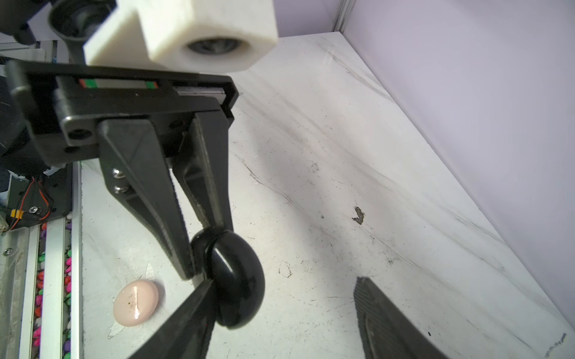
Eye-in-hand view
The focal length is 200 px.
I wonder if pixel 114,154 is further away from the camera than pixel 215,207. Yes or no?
no

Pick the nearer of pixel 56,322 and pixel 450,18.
pixel 56,322

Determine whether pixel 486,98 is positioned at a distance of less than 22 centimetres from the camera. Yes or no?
no

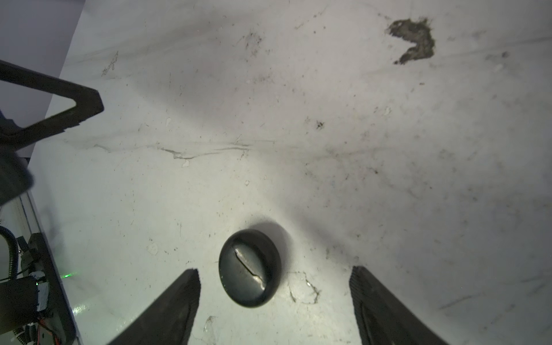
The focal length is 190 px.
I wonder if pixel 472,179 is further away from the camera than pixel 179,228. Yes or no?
no

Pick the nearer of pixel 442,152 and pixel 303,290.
pixel 442,152

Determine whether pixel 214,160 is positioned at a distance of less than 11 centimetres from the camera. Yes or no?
no

